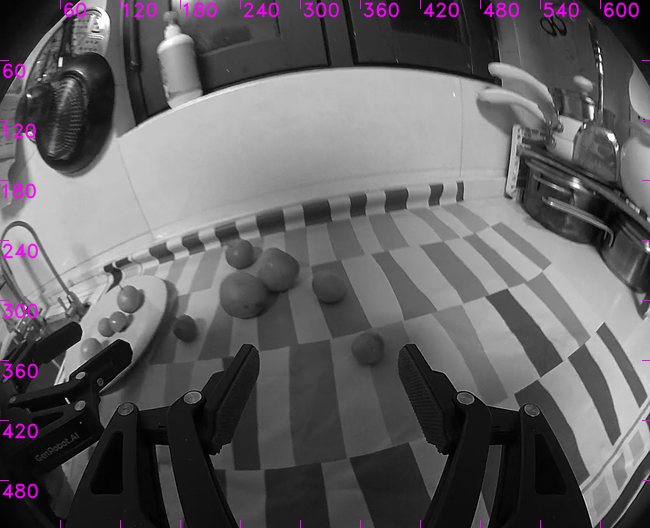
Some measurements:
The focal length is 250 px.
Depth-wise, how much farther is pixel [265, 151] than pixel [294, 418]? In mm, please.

165 millimeters

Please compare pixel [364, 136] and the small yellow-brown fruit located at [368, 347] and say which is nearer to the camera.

The small yellow-brown fruit located at [368, 347]

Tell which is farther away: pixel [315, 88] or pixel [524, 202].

Pixel [524, 202]

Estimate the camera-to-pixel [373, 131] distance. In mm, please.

341 millimeters

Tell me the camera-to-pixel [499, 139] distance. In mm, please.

363 millimeters

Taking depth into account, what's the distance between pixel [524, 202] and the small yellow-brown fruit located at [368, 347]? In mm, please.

463 millimeters

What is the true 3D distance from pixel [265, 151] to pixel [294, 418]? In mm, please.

349 millimeters

